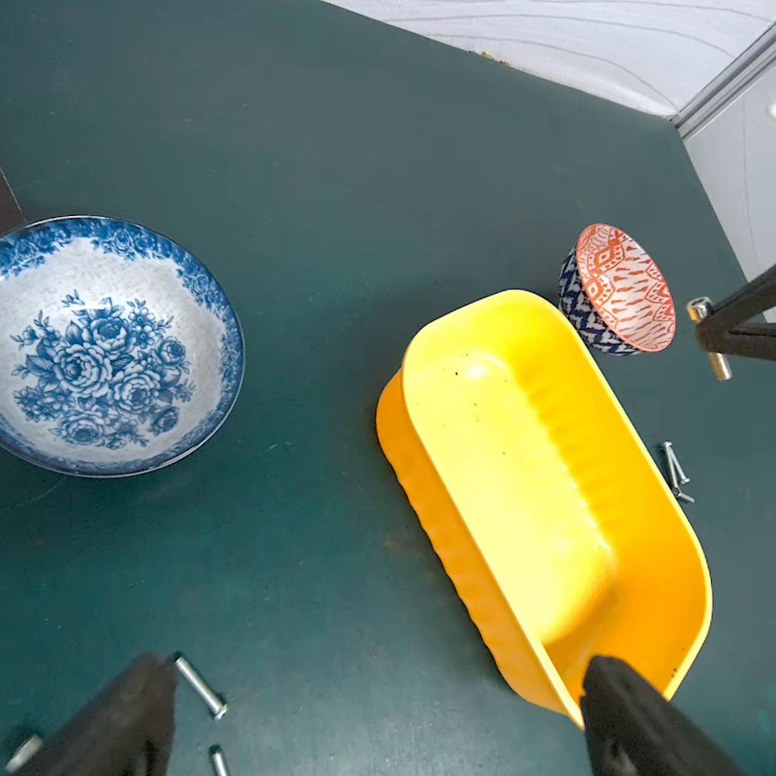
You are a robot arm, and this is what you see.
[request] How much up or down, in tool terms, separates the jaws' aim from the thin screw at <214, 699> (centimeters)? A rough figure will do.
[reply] Down: 13 centimeters
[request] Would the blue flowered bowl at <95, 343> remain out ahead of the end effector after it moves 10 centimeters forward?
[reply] Yes
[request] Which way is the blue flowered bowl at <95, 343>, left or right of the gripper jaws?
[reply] Left
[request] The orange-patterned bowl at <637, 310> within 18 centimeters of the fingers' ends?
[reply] No
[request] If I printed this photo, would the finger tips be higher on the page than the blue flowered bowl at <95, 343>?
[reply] No
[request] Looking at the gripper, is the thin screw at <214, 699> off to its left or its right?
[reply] Left
